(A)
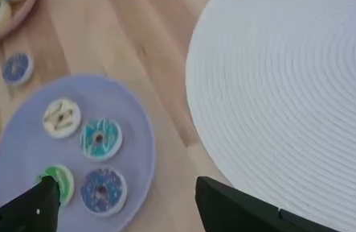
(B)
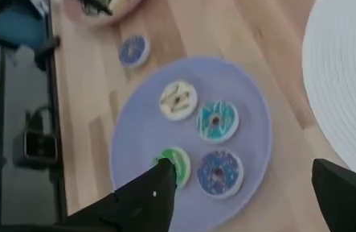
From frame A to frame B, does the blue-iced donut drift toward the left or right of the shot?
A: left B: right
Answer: B
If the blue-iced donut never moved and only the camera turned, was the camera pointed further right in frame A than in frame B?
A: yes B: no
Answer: A
